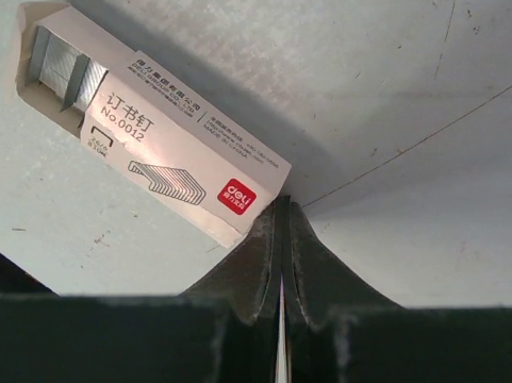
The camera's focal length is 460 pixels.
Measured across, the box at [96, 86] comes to 3.0 centimeters.
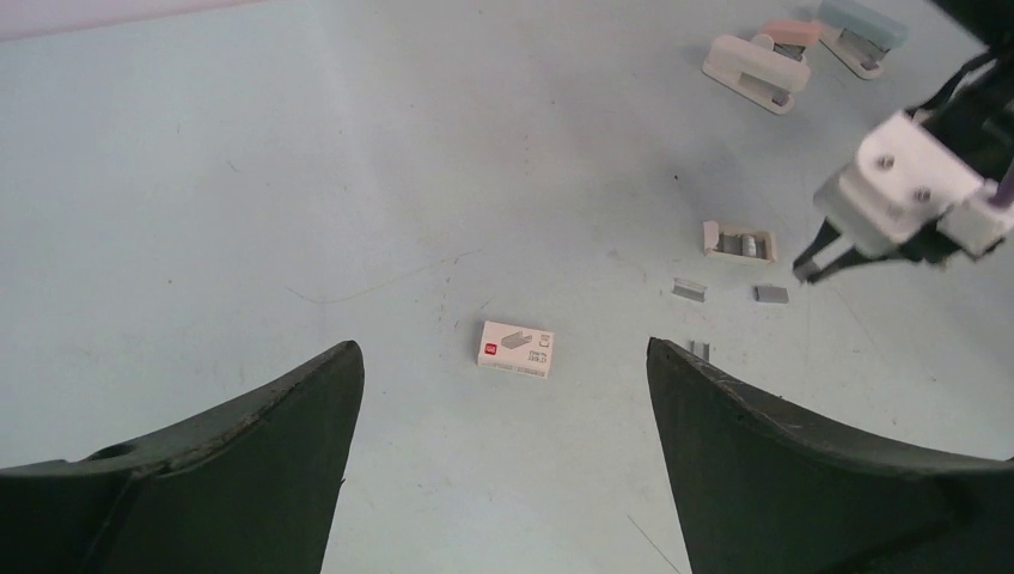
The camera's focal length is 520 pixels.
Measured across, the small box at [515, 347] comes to 3.3 centimeters.
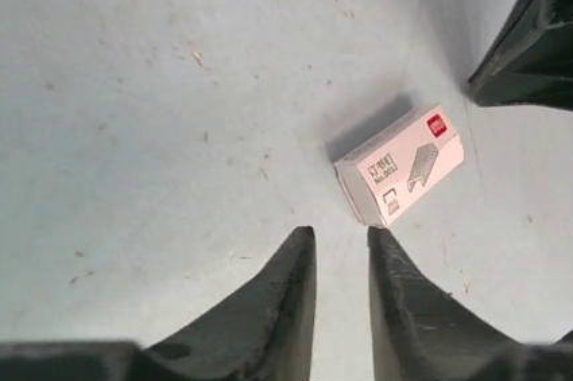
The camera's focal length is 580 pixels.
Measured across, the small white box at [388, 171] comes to 3.1 centimeters.
